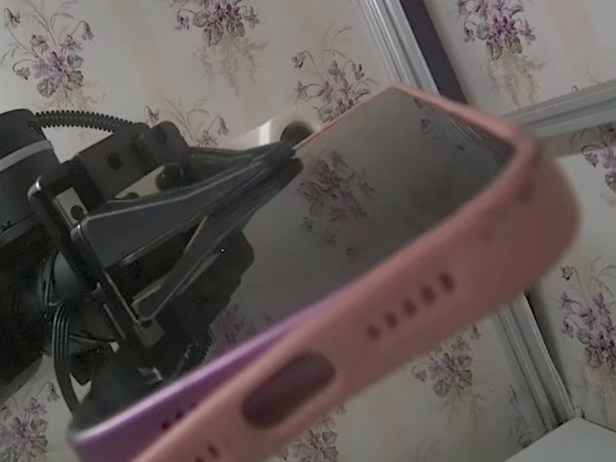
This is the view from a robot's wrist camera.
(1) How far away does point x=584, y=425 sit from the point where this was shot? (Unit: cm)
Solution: 83.4 cm.
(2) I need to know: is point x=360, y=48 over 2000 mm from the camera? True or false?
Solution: False.
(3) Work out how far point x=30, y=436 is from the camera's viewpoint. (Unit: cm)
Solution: 69.0 cm.
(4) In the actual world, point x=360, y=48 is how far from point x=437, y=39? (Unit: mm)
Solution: 112 mm.
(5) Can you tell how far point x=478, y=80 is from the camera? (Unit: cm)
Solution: 83.3 cm.
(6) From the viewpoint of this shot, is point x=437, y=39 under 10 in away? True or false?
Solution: False.
